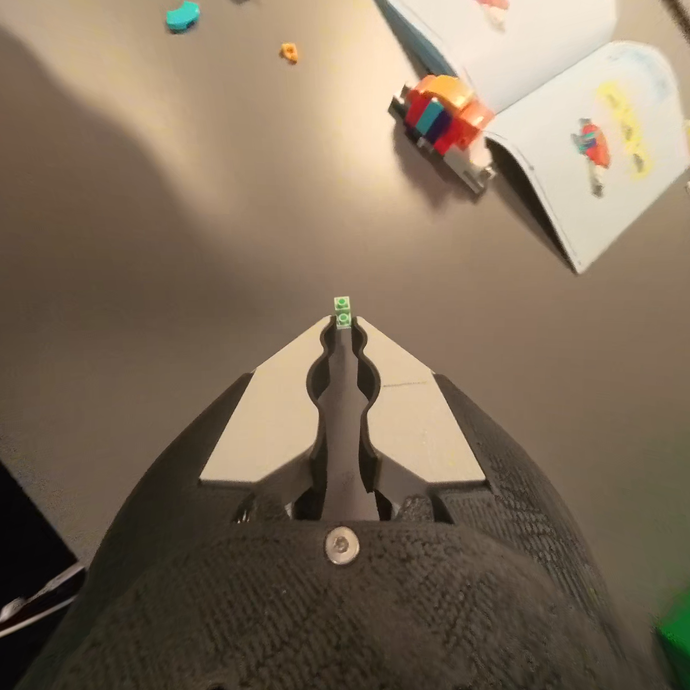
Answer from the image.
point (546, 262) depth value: 198 millimetres
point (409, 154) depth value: 184 millimetres
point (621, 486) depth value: 190 millimetres
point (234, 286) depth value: 151 millimetres
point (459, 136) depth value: 170 millimetres
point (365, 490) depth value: 154 millimetres
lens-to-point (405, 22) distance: 188 millimetres
